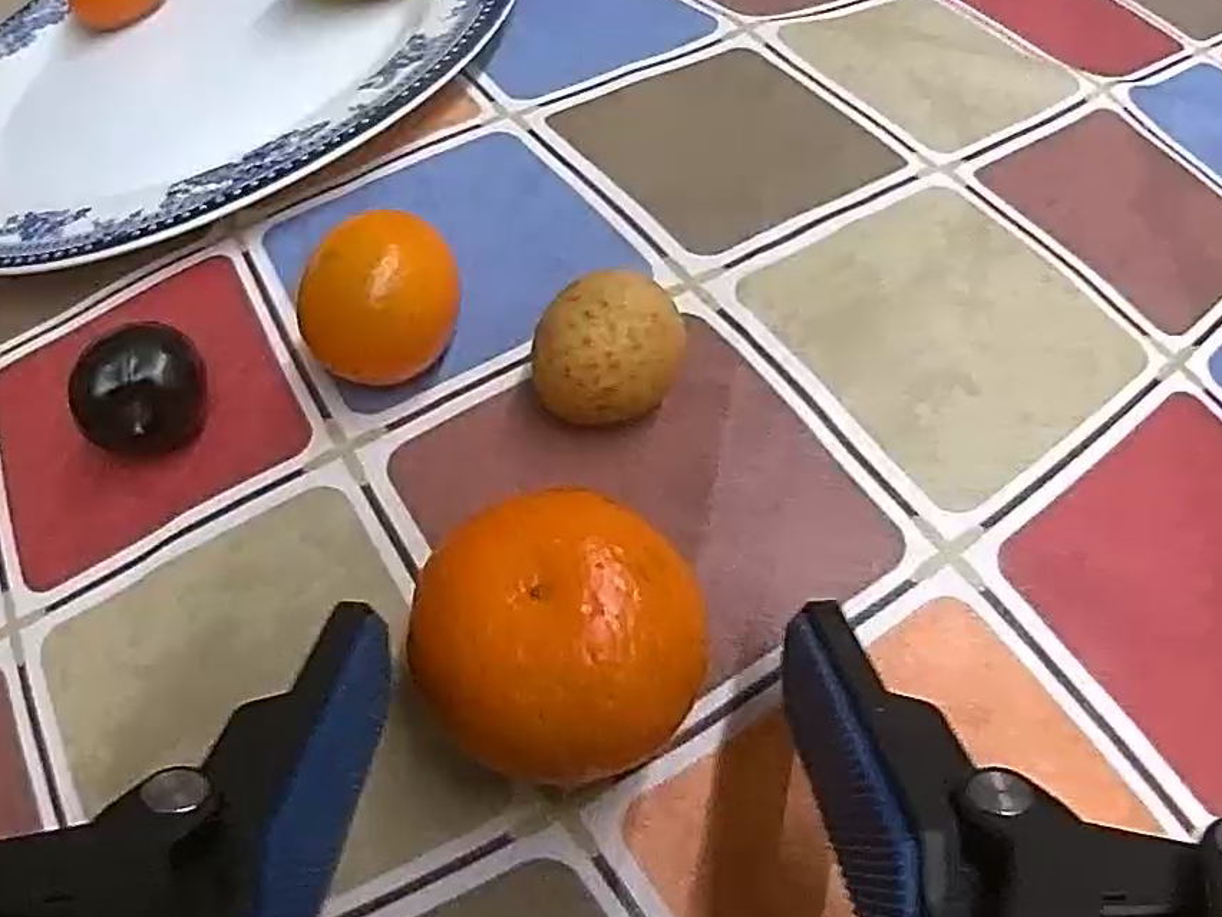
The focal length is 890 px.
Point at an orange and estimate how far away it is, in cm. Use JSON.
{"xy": [560, 622], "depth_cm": 10.2}
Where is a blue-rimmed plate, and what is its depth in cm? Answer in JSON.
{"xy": [66, 142], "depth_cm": 22.8}
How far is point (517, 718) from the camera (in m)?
0.101
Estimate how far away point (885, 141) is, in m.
0.204
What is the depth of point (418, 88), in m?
0.202
